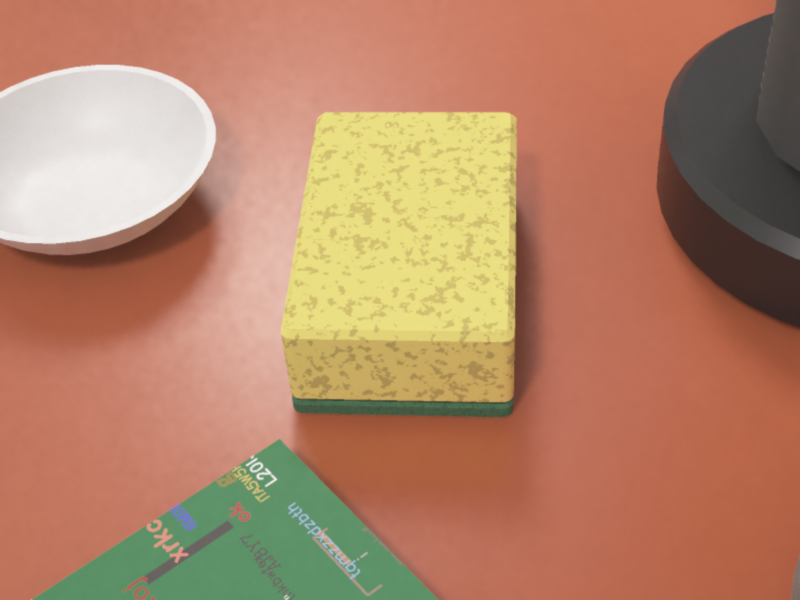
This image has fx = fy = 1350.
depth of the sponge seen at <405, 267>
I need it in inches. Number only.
15.5
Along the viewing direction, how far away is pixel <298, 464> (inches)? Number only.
14.8
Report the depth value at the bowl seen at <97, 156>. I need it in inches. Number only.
19.2
